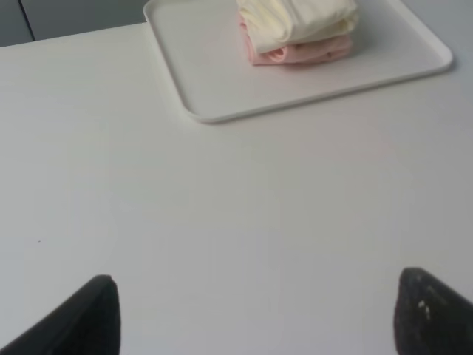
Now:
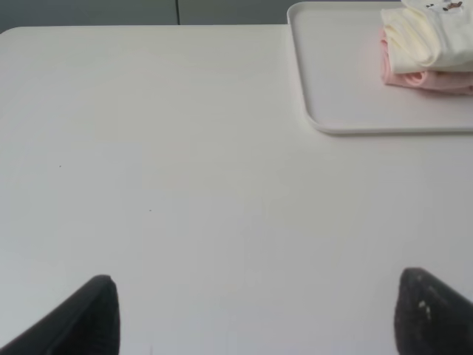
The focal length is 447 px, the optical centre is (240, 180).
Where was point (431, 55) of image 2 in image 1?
[286, 30]
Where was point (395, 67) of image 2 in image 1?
[258, 47]
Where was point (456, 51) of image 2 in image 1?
[307, 22]
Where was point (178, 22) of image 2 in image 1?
[32, 39]
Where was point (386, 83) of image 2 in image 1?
[253, 64]
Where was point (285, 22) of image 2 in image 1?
[143, 20]
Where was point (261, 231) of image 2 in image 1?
[164, 235]
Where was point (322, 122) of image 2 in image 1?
[202, 113]
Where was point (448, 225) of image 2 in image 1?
[334, 184]
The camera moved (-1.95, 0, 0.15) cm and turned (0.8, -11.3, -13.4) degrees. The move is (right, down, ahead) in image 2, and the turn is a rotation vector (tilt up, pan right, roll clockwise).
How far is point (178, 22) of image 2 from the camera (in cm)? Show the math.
Match in image 1: (32, 39)
Lens distortion: small
Corrected for the turn = (32, 39) rotated by (-0.8, 11.3, 13.4) degrees = (166, 22)
Shift in x = 166 - 178 = -12 px
Pixels from centre = 166 - 240 = -74 px
Depth = (focal length * move right - pixels from centre * move ahead) / shift = (447 * (-1.95) - (-74) * 0.15) / (-12) = (-871.65 - (-11.1)) / (-12) = -860.55 / (-12) = 71.7 cm
